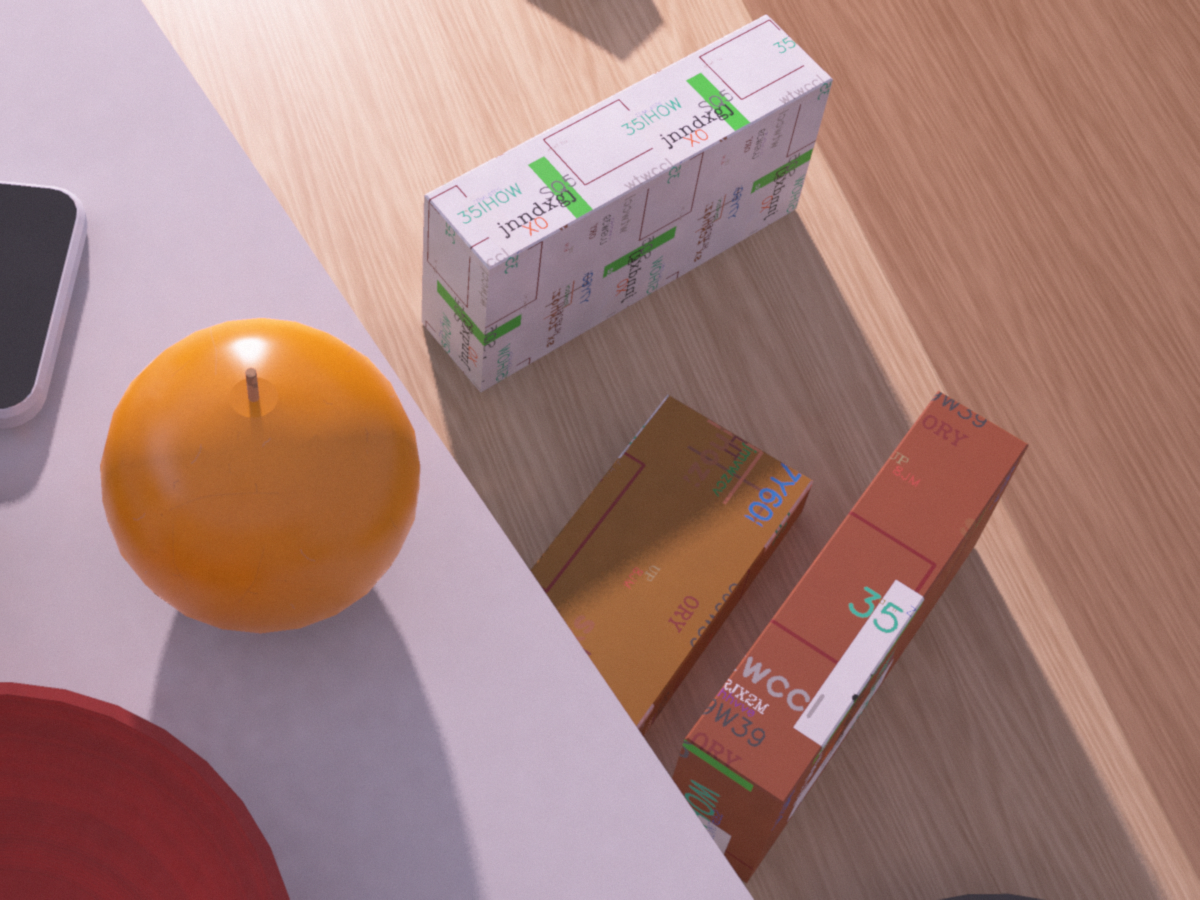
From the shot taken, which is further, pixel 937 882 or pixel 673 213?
pixel 673 213

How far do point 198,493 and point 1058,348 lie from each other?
1407 millimetres

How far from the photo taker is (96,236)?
544 mm

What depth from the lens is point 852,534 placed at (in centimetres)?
69.0

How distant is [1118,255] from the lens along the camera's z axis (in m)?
1.807

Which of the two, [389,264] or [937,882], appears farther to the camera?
[389,264]

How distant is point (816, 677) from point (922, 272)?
116.2 centimetres

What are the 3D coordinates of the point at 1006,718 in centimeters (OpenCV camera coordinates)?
(15.5, 10.2, 74.6)

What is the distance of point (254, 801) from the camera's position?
464 mm

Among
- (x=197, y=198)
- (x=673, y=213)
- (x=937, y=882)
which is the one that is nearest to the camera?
(x=197, y=198)

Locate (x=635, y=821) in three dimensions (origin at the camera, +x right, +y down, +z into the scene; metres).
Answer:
(0.009, 0.089, 0.470)

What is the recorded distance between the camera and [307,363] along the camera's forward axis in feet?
1.471

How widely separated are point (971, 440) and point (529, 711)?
287mm

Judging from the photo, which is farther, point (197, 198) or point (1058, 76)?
point (1058, 76)

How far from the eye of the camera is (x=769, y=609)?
29.95 inches

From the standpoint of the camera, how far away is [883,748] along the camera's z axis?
0.735 meters

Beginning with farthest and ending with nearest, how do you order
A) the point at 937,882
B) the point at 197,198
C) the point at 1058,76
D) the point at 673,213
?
the point at 1058,76
the point at 673,213
the point at 937,882
the point at 197,198

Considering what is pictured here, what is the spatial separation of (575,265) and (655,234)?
0.142ft

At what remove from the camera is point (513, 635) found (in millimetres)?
492

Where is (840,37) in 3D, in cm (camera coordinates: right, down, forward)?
(23.6, -40.5, 191.7)

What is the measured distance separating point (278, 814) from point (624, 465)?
31.8 cm

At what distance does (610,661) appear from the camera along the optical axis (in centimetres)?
71.4

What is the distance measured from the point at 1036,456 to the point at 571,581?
1.030 meters
